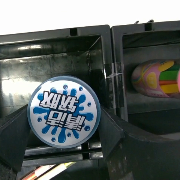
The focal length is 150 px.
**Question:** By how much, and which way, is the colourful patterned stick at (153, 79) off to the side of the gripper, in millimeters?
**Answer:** My estimate is 101mm right.

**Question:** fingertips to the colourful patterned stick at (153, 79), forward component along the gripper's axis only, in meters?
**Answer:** 0.04m ahead.

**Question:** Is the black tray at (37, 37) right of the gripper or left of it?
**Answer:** Left for the black tray at (37, 37).

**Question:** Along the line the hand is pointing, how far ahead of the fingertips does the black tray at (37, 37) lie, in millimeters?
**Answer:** About 41mm along the axis.

